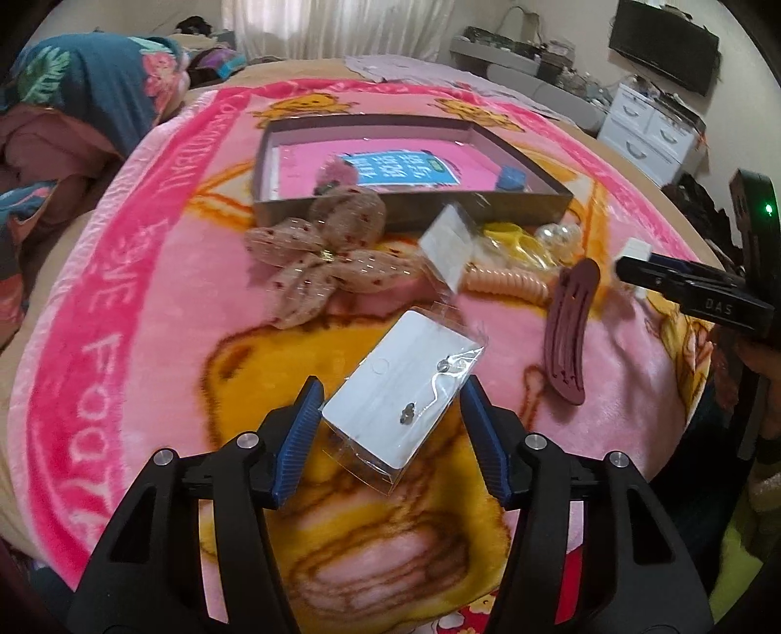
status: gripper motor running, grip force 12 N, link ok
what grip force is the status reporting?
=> The reported grip force is 12 N.
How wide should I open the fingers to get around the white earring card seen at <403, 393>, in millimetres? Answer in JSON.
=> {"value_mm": 39}
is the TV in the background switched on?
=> No, screen is dark.
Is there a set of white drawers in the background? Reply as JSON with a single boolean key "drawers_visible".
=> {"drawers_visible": true}
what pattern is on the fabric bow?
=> Small dark reddish spots
